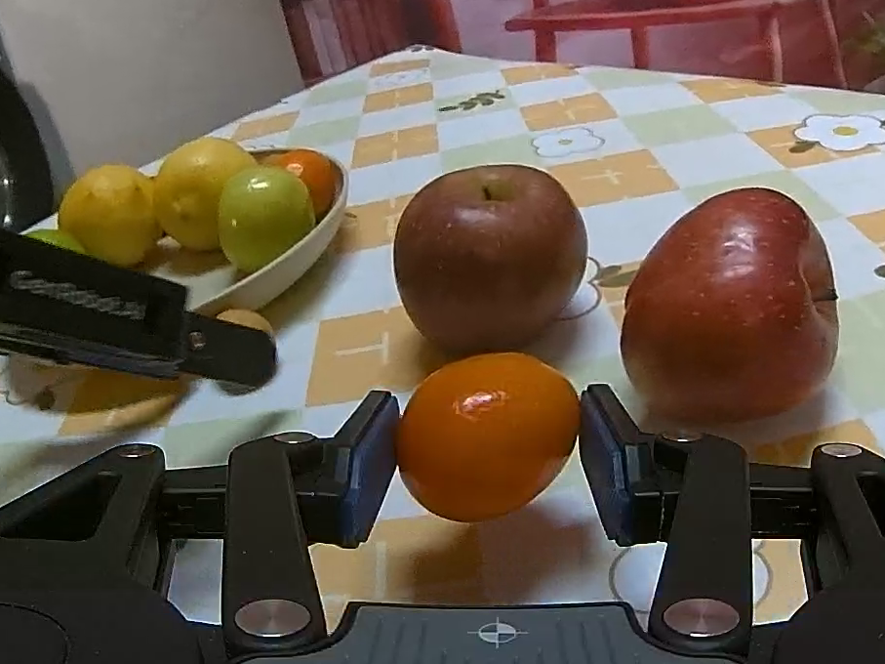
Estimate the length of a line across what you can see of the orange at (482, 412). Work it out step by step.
Physical span: about 3.1 cm
Edges: (467, 358), (510, 511)
Span in the image = sqrt((510 - 467)^2 + (511 - 358)^2) = 159 px
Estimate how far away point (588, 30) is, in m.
0.915
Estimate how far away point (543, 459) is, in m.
0.131
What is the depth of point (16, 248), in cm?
12.6
